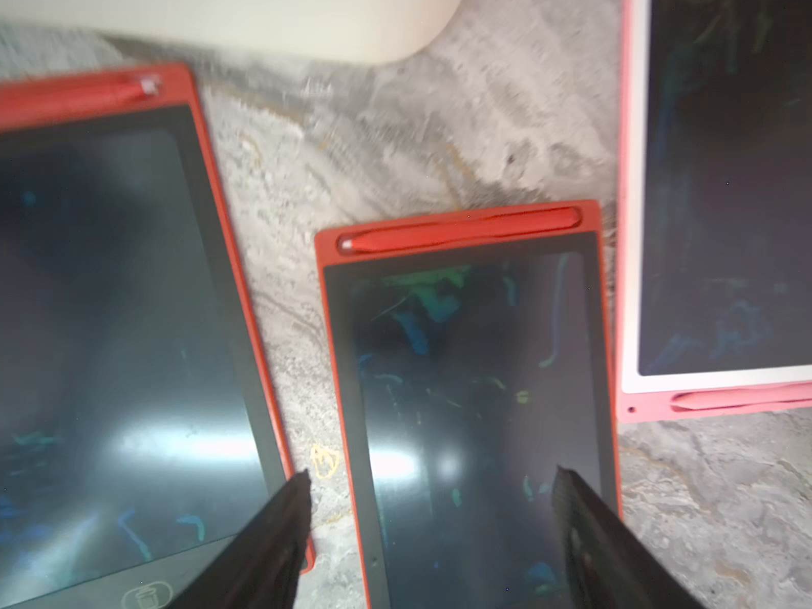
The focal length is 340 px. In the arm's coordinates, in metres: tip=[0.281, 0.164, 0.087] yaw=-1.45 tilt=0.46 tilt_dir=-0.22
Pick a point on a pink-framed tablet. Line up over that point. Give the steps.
Pink-framed tablet: pixel (765, 85)
Going straight down, the gripper lands at: (407, 399)
Offset right in the picture ≈ 0.196 m
Offset up in the picture ≈ 0.159 m
Picture right, in the arm's axes = (cos(yaw), sin(yaw)) = (cos(-1.45), sin(-1.45)) = (0.121, -0.993)
Picture up, in the arm's axes = (-sin(yaw), cos(yaw)) = (0.993, 0.121)
Move = offset right × picture right + offset up × picture up = 0.196 × (0.121, -0.993) + 0.159 × (0.993, 0.121) = (0.182, -0.175) m
Target = tip + move = (0.281, 0.164) + (0.182, -0.175) = (0.463, -0.011) m
Length of the move = √(0.182² + (-0.175)²) = 0.252 m
Lined up before the move (within 0.02 m)? 0.252 ≥ 0.02, so no
